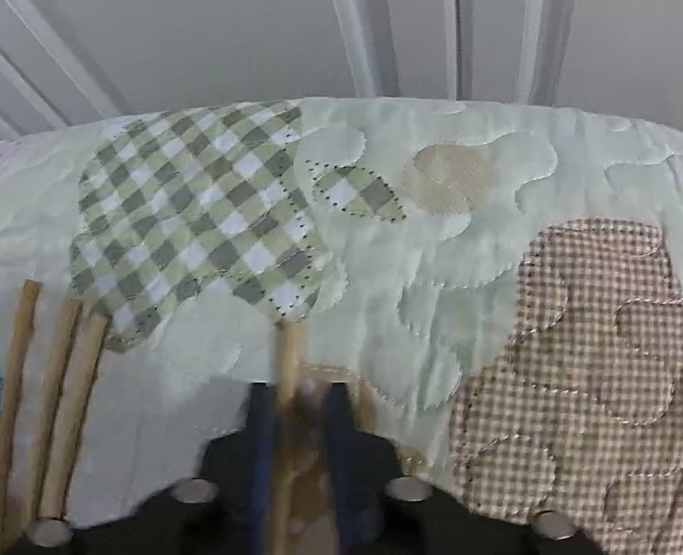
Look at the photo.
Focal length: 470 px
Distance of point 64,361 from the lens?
144 millimeters

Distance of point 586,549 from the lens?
63 millimeters

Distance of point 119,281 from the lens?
152 millimeters

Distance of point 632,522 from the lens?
96 millimeters

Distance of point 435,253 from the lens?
135 millimeters

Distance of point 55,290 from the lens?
156 millimeters

